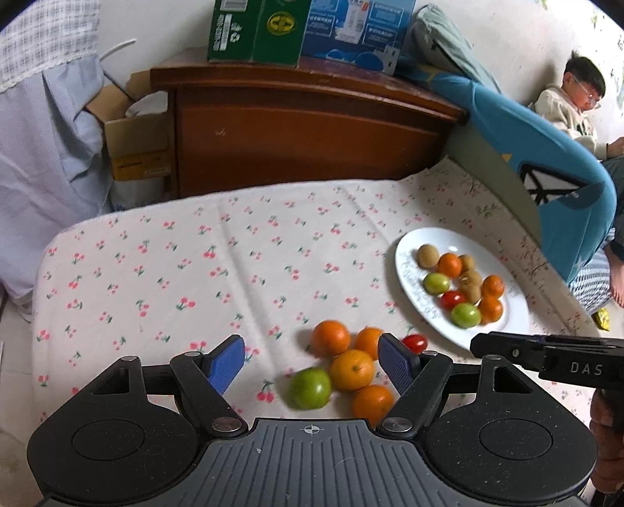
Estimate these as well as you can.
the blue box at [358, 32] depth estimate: 44.4 centimeters.
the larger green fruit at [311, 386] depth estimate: 19.5 centimeters.
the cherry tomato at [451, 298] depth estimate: 29.1 centimeters.
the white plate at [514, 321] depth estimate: 30.0 centimeters.
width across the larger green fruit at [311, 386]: 3.0 centimeters.
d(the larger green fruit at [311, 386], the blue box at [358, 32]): 62.4 centimeters.
